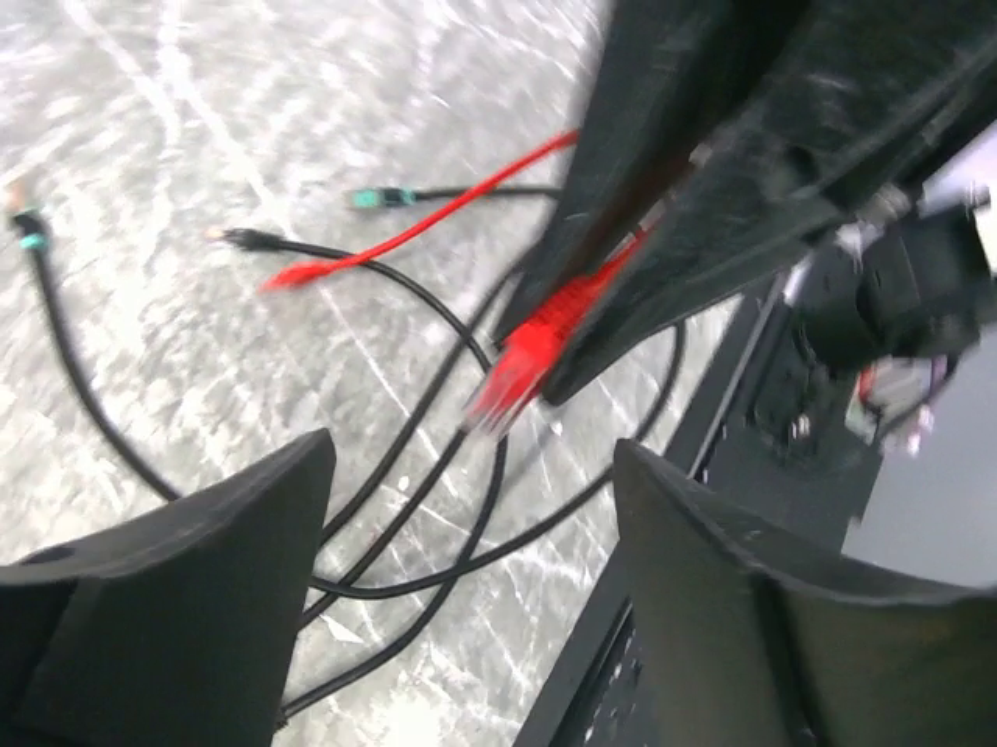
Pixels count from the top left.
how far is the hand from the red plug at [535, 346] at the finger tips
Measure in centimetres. 3.0 cm, roughly.
